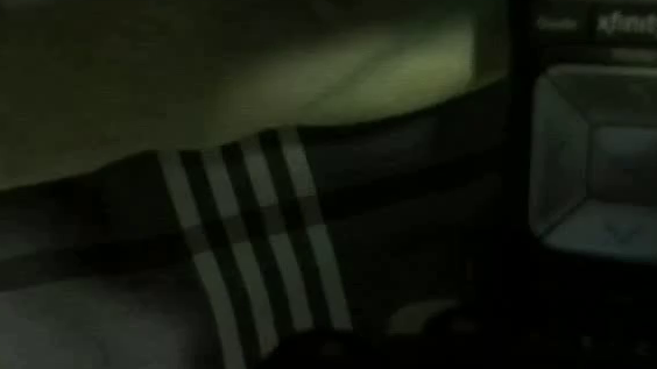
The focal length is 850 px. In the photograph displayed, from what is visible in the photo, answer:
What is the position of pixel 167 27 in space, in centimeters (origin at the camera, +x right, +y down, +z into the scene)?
(-3.1, -3.1, 17.2)

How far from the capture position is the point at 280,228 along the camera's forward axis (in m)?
0.24

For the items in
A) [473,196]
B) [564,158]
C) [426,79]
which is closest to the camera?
[564,158]

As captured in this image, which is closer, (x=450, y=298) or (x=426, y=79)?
(x=426, y=79)

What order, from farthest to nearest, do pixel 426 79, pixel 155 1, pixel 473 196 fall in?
pixel 473 196
pixel 426 79
pixel 155 1

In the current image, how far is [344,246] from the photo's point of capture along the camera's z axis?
24.0 centimetres

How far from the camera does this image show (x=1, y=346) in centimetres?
24.5

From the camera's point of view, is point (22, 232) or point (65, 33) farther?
point (22, 232)

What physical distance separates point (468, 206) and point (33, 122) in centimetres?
11.3

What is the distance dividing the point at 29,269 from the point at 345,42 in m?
0.12

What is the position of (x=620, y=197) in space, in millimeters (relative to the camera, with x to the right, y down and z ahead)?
(47, 2, 133)

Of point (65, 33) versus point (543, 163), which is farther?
point (65, 33)

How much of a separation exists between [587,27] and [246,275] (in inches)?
5.46

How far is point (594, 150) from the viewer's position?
133mm

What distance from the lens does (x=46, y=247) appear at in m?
0.24

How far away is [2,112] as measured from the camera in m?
0.18

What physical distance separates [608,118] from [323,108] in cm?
7.9

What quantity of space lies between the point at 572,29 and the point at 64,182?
15.9 cm

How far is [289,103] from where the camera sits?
19.0 centimetres

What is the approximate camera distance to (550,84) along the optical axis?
5.22 inches

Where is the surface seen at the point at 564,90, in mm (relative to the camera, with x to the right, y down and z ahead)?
(37, -15, 132)

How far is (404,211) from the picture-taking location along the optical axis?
23.9 cm
